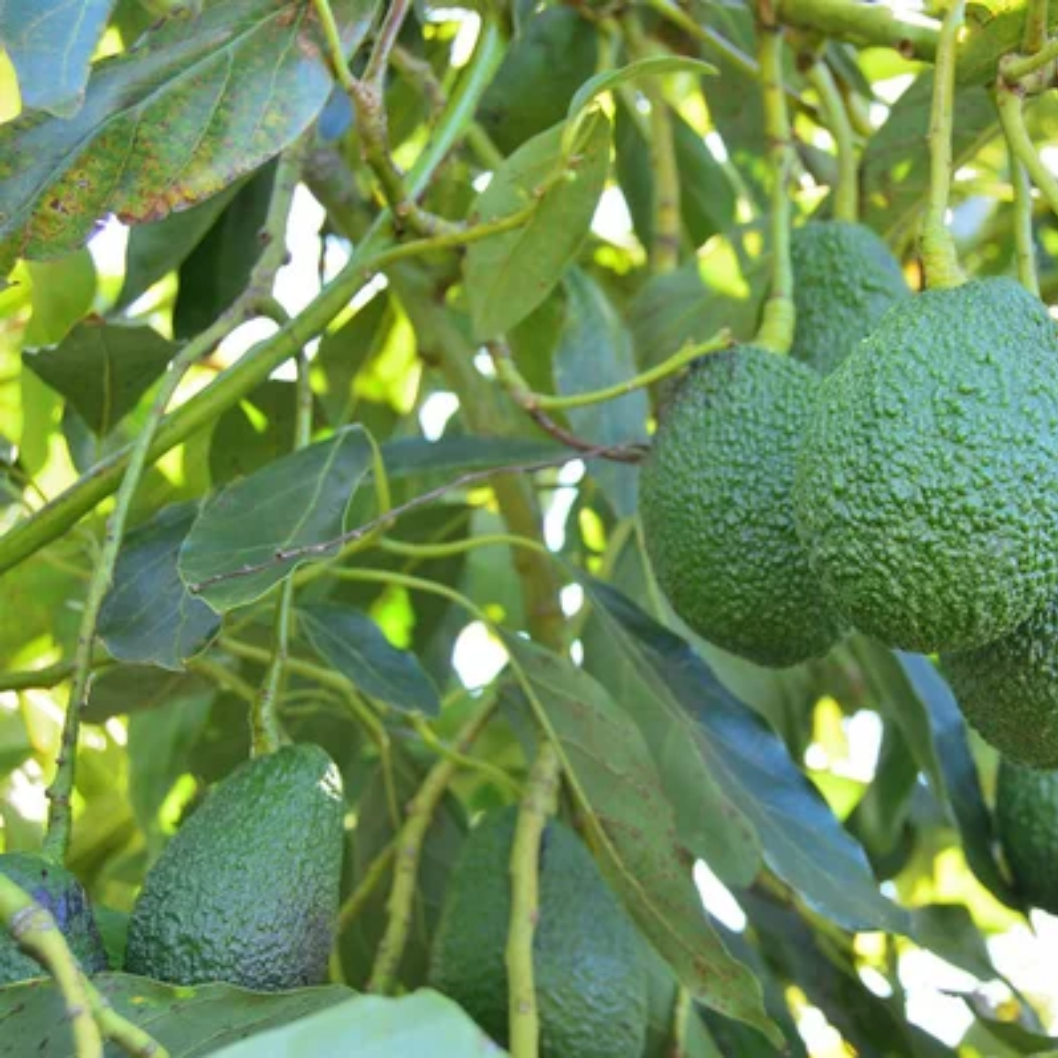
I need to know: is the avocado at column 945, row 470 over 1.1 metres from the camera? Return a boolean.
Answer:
false
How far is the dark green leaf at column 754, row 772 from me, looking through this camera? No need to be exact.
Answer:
approximately 0.92 metres
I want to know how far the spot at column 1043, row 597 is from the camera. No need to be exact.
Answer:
approximately 0.73 metres
